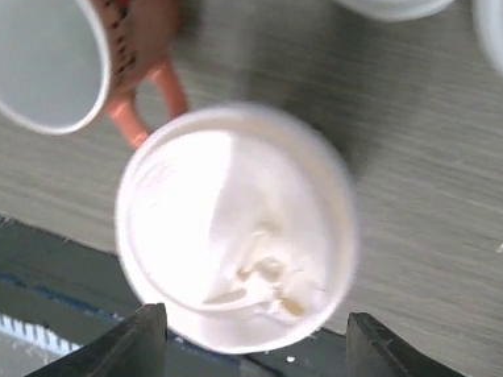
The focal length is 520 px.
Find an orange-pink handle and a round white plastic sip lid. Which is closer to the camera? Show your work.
Orange-pink handle: pixel (123, 110), depth ≈ 21.5 cm
Round white plastic sip lid: pixel (237, 231), depth ≈ 17.3 cm
Depths: 17.3 < 21.5
Answer: round white plastic sip lid
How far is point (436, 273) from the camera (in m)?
0.293
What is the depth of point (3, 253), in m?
0.396
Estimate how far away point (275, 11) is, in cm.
24.3
